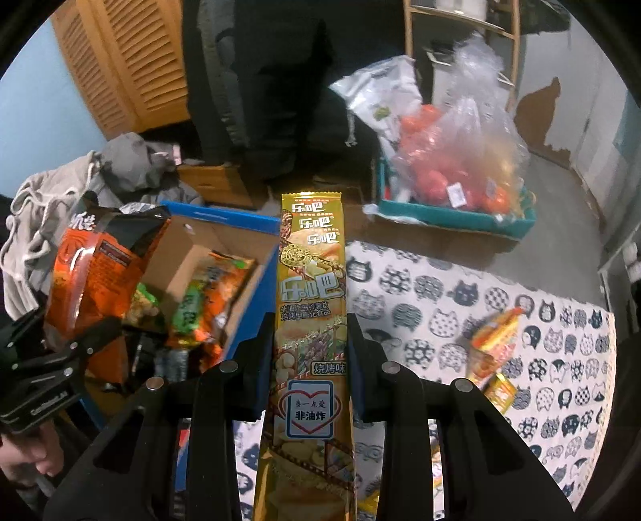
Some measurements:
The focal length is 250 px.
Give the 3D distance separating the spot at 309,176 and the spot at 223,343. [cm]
About 67.3 cm, straight-line.
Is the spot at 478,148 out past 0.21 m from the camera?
yep
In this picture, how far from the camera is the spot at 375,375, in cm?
Estimated at 7.6 cm.
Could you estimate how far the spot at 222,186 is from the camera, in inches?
It's about 33.8 in away.
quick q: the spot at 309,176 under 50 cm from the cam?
nope
